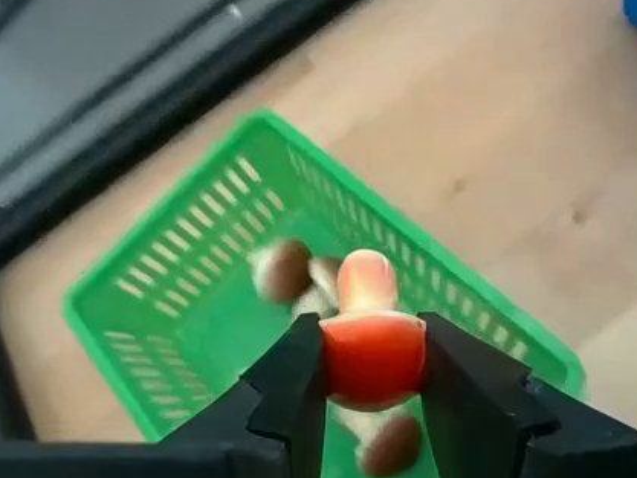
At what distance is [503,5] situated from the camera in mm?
258

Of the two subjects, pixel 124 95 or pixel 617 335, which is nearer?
pixel 617 335

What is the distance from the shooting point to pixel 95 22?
1664 millimetres

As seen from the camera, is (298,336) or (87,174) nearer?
(298,336)

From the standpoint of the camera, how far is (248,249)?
23.6cm

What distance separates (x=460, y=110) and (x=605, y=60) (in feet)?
0.227

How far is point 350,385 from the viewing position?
9.2 cm

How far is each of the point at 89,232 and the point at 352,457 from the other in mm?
184

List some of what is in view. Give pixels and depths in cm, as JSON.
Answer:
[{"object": "green basket", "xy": [194, 307], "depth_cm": 23.3}]

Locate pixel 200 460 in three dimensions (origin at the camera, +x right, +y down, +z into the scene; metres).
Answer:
(-0.008, 0.016, 0.034)

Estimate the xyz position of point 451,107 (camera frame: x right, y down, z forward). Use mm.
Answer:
(65, -64, 244)

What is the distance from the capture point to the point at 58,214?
27.4 cm

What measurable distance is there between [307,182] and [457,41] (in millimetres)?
119

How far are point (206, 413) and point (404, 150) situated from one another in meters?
0.198

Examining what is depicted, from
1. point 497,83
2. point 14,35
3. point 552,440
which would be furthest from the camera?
point 14,35

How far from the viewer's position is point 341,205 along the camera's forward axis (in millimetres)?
196

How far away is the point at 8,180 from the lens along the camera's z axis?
1506 millimetres

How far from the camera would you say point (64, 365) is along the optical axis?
0.247 meters
